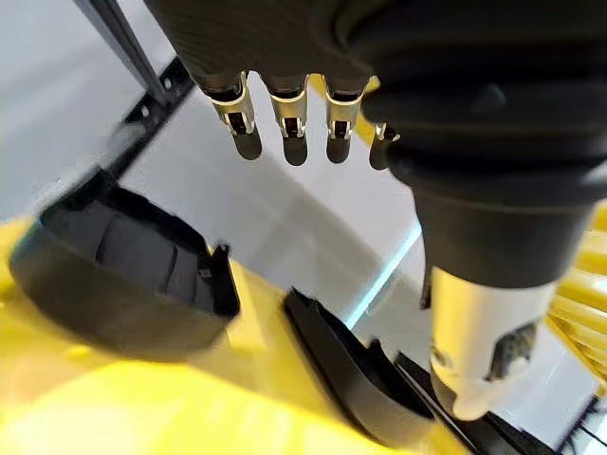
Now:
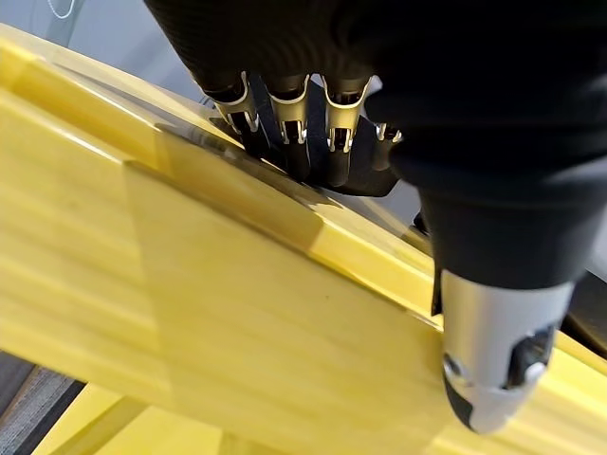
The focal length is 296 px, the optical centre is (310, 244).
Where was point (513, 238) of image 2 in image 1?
on the gripper
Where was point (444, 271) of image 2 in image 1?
on the gripper
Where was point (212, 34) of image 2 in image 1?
on the gripper
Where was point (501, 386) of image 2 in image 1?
on the gripper
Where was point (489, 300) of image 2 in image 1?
on the gripper
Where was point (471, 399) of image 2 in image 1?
on the gripper
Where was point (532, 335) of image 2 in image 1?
on the gripper
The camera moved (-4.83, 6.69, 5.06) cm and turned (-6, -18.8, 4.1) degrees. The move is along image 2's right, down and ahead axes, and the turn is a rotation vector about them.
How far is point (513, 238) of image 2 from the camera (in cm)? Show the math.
Match in image 1: it moves with the camera, so can't triangulate
Depth by eye ≈ 5.2 cm
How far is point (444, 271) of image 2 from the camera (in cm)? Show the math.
Match in image 1: it moves with the camera, so can't triangulate
Depth by eye ≈ 6.5 cm
